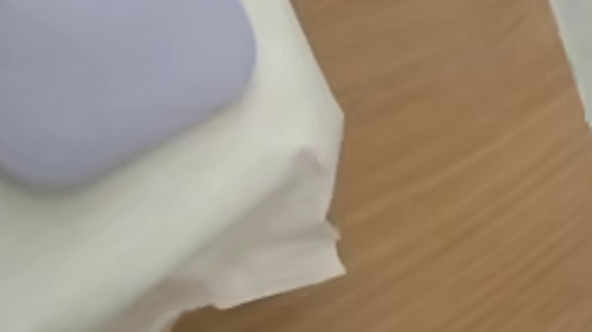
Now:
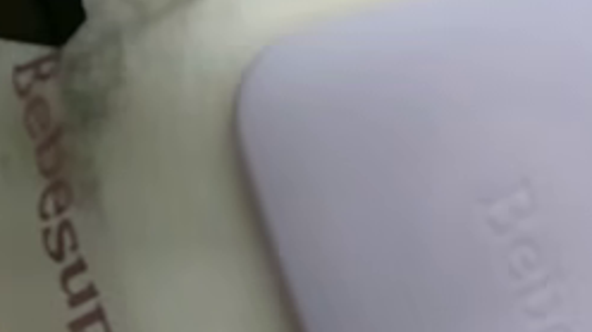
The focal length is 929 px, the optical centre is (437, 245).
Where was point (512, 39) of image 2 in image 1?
out of view
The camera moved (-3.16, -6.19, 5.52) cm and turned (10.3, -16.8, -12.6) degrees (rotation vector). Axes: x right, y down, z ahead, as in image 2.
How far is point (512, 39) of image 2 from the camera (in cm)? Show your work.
Match in image 1: out of view, so can't triangulate
Estimated depth ≈ 13.5 cm
